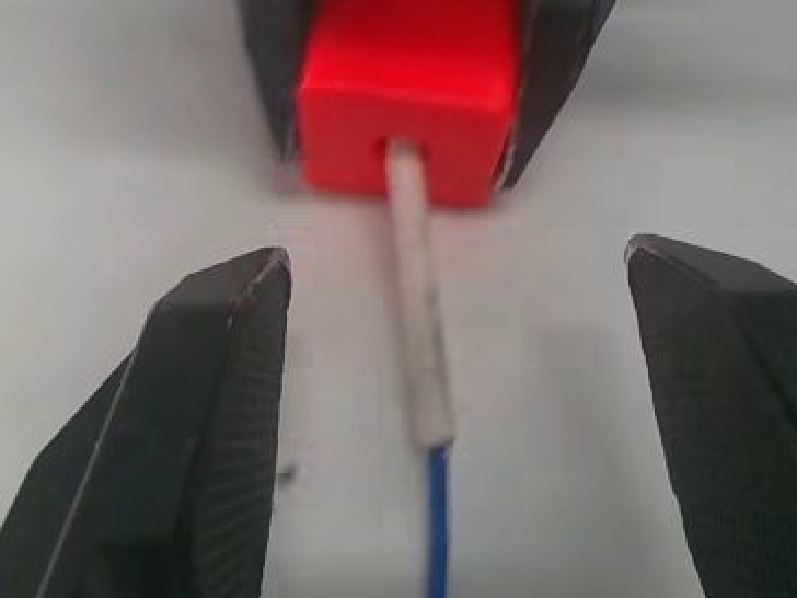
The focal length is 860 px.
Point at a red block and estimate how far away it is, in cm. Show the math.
Pixel: (414, 40)
Edge pixels: (304, 55), (515, 81)
Apparent size = √((515 − 304)² + (81 − 55)²) = 213 px
Actual size ≈ 3.0 cm
Depth = focal length × actual size / apparent size = 860 × 3.0 / 213 = 12.1 cm
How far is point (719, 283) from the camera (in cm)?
7.8
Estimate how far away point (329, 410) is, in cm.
12.2
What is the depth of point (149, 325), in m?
0.07
